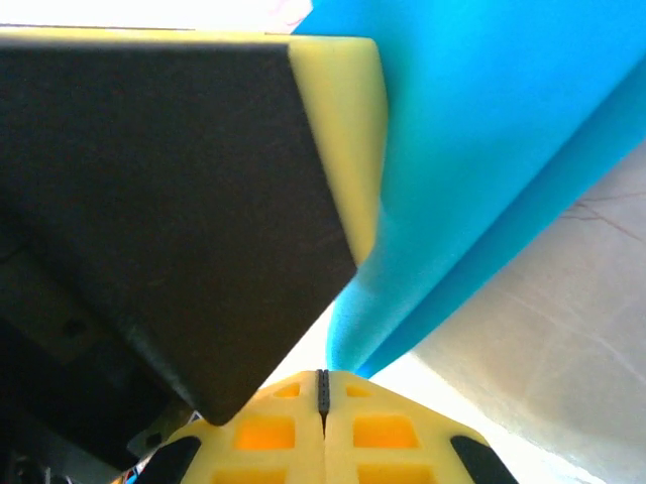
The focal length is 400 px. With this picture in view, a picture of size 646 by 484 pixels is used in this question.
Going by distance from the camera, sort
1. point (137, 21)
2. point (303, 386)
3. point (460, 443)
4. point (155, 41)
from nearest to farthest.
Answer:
point (155, 41), point (460, 443), point (303, 386), point (137, 21)

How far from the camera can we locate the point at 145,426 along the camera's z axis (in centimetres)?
6.0

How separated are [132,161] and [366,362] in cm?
7.7

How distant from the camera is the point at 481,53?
62 mm

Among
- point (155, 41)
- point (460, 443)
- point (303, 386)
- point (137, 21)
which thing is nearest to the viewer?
point (155, 41)

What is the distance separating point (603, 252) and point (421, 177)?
0.102 feet

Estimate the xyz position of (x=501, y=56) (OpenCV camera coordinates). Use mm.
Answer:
(28, -29, 60)

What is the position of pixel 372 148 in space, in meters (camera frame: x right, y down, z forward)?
(0.009, -0.016, 0.068)

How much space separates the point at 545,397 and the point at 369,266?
0.139 feet

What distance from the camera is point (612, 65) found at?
0.175 feet

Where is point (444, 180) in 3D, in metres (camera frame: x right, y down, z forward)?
(0.022, -0.011, 0.070)

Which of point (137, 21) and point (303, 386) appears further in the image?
point (137, 21)

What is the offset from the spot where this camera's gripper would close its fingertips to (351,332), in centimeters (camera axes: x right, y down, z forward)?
(0.7, -1.4, 0.3)

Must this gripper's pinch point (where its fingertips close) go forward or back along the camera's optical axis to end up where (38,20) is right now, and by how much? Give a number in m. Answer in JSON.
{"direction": "forward", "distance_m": 0.131}

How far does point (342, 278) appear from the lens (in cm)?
6.6

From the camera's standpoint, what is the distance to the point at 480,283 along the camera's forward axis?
78 millimetres

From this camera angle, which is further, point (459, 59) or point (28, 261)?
point (459, 59)

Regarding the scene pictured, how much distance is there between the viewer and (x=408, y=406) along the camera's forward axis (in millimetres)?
71

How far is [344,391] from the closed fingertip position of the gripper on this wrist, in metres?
0.016

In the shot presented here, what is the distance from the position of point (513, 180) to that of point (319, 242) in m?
0.034

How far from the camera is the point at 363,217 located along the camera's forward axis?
0.214ft

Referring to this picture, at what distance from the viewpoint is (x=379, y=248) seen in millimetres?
81

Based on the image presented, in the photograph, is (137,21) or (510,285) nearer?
(510,285)

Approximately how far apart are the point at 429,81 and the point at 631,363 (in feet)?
0.187

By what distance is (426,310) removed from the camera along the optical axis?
8.6 centimetres

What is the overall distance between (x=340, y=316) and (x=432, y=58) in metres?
0.058

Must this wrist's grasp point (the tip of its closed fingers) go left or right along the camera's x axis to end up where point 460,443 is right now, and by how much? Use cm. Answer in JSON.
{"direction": "right", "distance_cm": 2.0}
